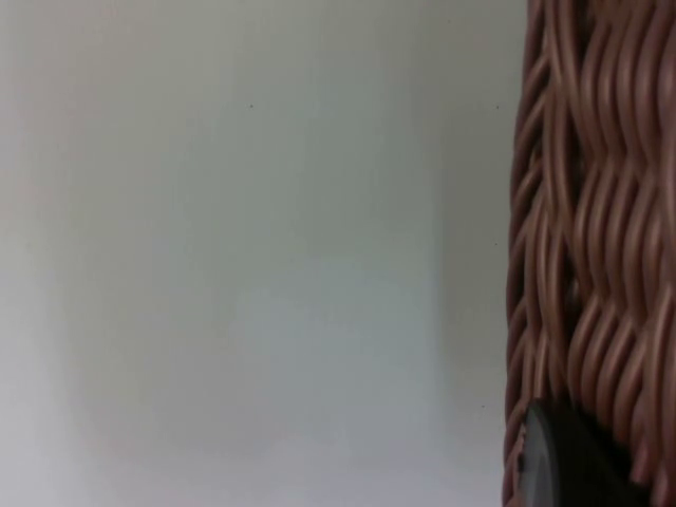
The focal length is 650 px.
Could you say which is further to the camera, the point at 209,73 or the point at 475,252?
the point at 475,252

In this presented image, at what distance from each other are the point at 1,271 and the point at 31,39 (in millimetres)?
74

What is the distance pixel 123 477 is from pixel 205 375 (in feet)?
0.149

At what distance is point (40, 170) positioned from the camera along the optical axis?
212 millimetres

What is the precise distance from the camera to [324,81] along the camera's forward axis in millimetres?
245

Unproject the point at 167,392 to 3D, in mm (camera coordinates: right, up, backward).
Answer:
(-64, -46, -237)

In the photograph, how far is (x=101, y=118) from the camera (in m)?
0.217

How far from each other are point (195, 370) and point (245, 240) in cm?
5.1

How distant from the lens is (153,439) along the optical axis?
23.7 cm

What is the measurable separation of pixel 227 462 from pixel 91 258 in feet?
0.304

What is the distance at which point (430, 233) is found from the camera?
273mm

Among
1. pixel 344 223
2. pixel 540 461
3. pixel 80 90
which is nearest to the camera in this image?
pixel 540 461

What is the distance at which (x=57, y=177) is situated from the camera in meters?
0.214

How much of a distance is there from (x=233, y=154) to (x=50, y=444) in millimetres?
119

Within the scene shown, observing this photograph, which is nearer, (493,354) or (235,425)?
(235,425)

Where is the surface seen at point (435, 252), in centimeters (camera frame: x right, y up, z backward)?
(4.0, 0.5, -27.6)

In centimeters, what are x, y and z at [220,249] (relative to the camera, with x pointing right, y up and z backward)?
(-4.5, 0.6, -23.8)

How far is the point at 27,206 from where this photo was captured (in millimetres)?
212

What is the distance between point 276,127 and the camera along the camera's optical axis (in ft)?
0.790

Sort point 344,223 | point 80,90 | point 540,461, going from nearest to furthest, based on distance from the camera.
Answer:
1. point 540,461
2. point 80,90
3. point 344,223

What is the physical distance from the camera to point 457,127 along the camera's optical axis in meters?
0.270
